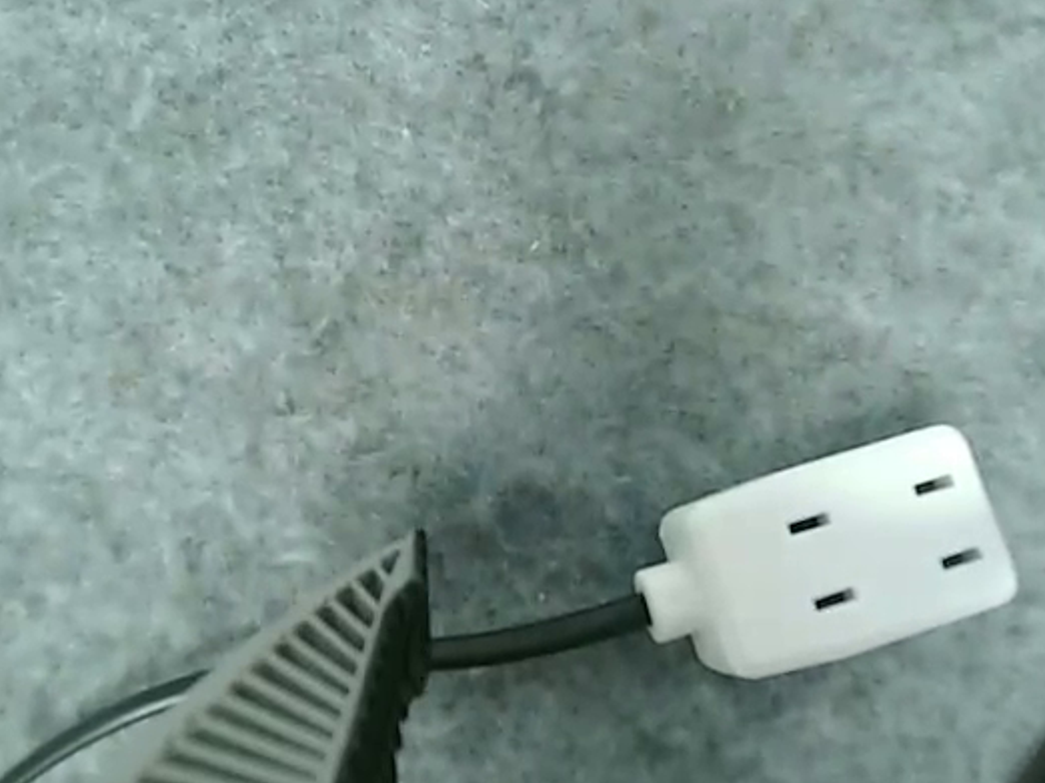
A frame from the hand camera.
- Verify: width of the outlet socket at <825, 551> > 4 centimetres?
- no
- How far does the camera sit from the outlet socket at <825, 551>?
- 5.5 inches or so.
